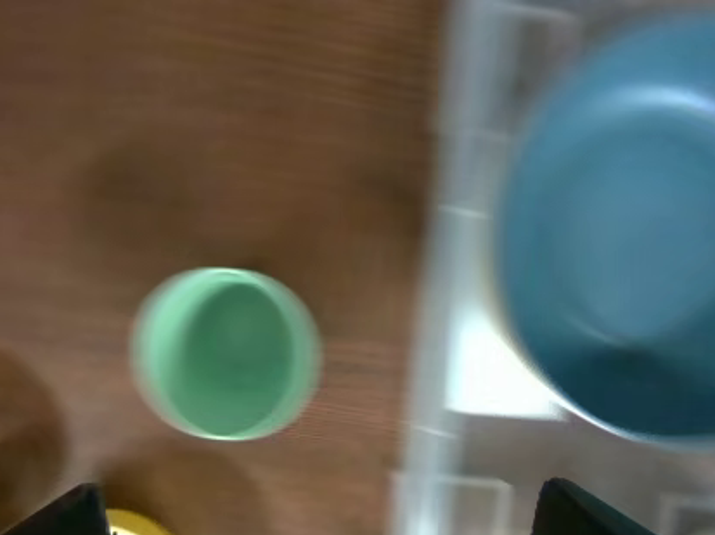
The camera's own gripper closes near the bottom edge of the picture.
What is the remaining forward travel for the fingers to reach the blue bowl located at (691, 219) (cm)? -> About 23.2 centimetres along the axis.
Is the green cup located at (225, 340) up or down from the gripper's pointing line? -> It's down in the gripper's frame.
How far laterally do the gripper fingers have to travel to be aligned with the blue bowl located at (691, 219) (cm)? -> Something like 20.2 centimetres right.
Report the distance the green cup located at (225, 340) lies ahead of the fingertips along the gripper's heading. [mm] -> Estimated 220 millimetres.
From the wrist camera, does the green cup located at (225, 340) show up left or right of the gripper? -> Left!
